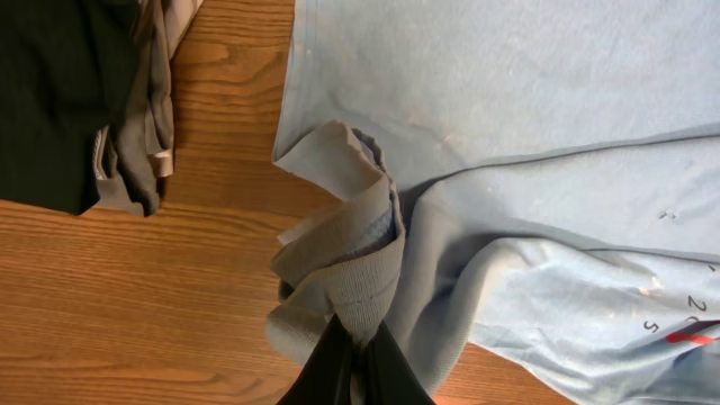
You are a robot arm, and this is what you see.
Please report the distance between the lens and the spot at pixel <287, 216>. (in inches) No need to be exact. Use a full sentence. The distance between the lens and the spot at pixel <287, 216> is 12 inches.
Depth estimate for the spot at pixel <603, 46>, please. (in inches) No need to be exact. Use a full sentence. Relative to the camera, the spot at pixel <603, 46> sits at a depth of 10 inches.
What's the camera's distance to the spot at pixel <662, 82>? (in inches) No need to be exact. Use a full sentence. The spot at pixel <662, 82> appears at a camera distance of 10 inches.
